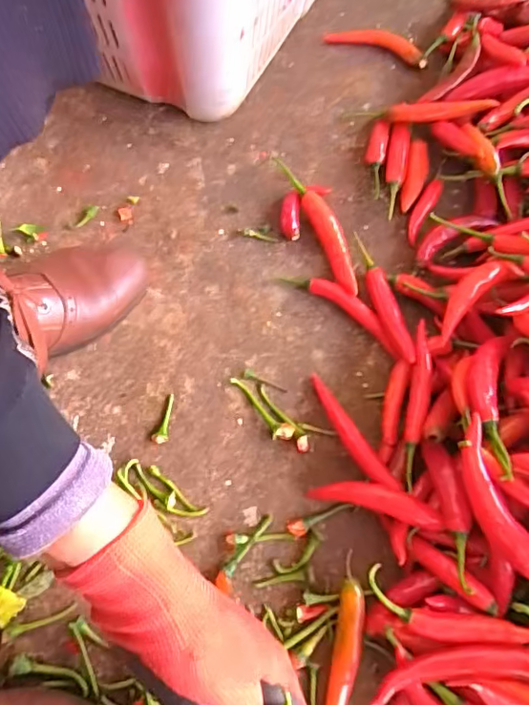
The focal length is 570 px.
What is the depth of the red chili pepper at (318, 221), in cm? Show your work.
Edges: (288, 168), (351, 296)
True size ≈ 13.0 cm
Apparent size = √((351 − 288)² + (296 − 168)²) = 143 px
Depth = focal length × true size ÷ apparent size = 570 × 13.0 ÷ 143 = 51.8 cm
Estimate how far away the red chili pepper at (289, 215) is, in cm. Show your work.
Edges: (290, 191), (291, 241)
True size ≈ 4.6 cm
Apparent size = √((291 − 290)² + (241 − 191)²) = 50 px
Depth = focal length × true size ÷ apparent size = 570 × 4.6 ÷ 50 = 52.4 cm
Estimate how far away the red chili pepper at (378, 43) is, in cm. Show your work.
Edges: (324, 36), (426, 63)
True size ≈ 11.4 cm
Apparent size = √((426 − 324)² + (63 − 36)²) = 106 px
Depth = focal length × true size ÷ apparent size = 570 × 11.4 ÷ 106 = 61.3 cm
